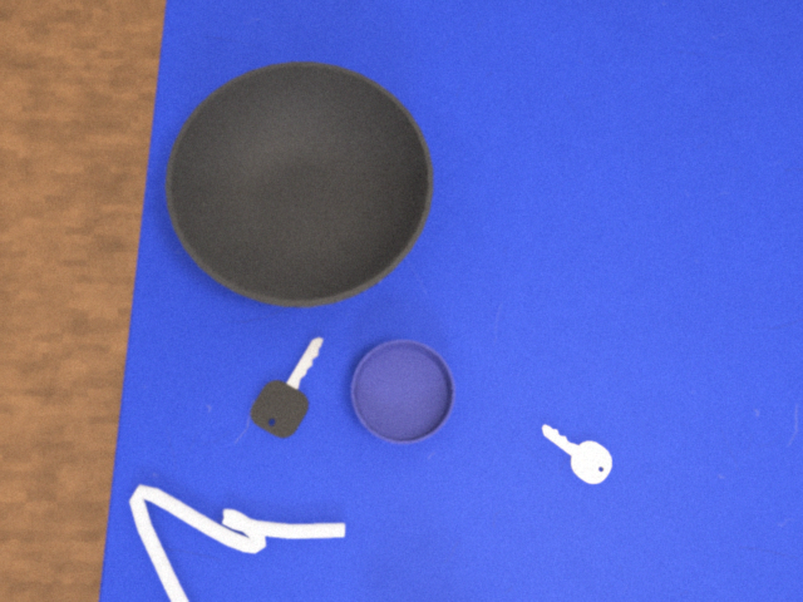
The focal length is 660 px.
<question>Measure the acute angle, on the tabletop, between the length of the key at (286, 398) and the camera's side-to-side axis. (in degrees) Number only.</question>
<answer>61</answer>
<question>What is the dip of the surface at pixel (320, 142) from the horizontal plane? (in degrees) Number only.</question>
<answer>34</answer>
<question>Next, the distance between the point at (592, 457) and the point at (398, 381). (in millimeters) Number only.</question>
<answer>116</answer>
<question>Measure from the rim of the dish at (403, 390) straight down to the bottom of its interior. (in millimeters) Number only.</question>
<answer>11</answer>
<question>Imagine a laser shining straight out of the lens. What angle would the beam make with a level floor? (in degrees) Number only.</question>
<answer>75</answer>
